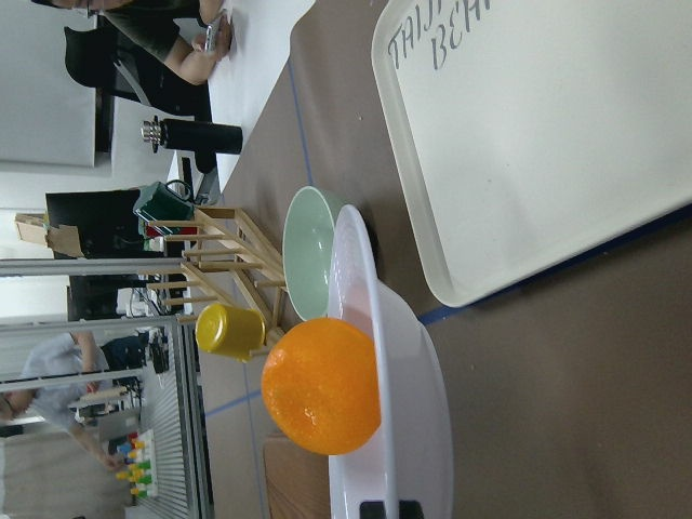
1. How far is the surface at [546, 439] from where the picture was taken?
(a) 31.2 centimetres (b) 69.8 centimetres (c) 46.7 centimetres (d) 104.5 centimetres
(a)
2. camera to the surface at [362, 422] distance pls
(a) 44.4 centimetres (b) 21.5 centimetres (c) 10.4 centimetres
(b)
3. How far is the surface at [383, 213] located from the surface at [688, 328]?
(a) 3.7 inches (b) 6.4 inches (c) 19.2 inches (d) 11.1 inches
(d)
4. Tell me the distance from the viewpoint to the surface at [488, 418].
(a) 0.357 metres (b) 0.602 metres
(a)
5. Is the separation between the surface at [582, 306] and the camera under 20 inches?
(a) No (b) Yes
(b)
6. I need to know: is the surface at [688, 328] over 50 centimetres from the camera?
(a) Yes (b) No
(b)
